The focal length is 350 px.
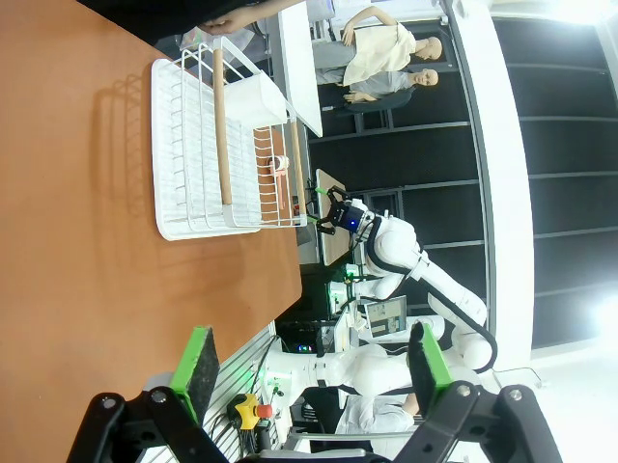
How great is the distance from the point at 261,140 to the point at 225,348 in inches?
24.25

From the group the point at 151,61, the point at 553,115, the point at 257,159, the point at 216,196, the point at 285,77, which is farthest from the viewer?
the point at 553,115

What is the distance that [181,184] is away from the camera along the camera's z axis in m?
0.571

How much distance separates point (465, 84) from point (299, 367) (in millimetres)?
3285

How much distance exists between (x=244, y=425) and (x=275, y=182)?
67.2 cm

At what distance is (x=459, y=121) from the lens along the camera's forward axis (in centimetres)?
323.6

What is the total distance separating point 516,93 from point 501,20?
2.911 feet

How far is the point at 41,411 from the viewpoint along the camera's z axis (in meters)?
0.243

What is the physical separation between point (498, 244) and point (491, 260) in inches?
7.10

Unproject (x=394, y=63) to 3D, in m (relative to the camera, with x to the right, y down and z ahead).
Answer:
(0.626, -1.269, 2.294)

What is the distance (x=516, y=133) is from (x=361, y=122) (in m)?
1.609

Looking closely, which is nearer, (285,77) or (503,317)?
(285,77)

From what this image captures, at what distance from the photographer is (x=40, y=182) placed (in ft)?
0.932

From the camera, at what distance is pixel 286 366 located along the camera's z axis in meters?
1.032

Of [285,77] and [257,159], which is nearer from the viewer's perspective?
[257,159]

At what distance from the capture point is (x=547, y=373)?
2880mm

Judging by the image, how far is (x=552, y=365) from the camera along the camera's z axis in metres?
2.962

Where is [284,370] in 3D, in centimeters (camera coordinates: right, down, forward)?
(-7.5, 41.3, 102.2)

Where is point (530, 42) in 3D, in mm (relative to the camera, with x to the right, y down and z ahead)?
(2452, -2144, 2887)

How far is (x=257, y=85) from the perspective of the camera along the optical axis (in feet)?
2.079

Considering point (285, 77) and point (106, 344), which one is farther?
point (285, 77)

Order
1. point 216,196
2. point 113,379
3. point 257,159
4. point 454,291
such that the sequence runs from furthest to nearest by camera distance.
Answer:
1. point 257,159
2. point 454,291
3. point 216,196
4. point 113,379

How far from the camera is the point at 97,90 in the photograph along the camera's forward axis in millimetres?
366
